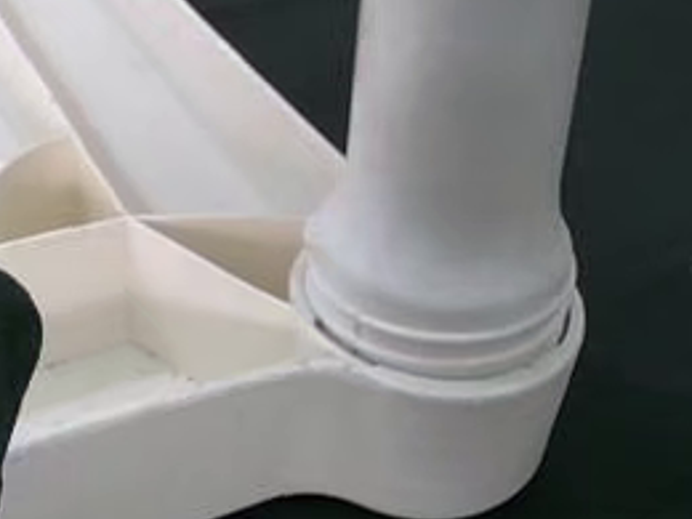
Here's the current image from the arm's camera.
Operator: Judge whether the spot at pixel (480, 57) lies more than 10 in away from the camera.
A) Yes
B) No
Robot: B)
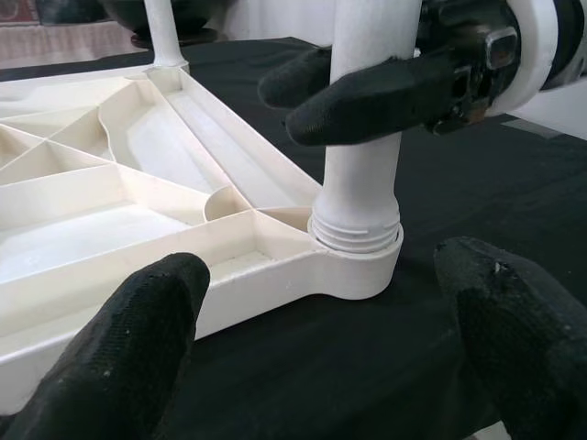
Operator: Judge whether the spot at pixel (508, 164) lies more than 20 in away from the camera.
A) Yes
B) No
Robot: B)
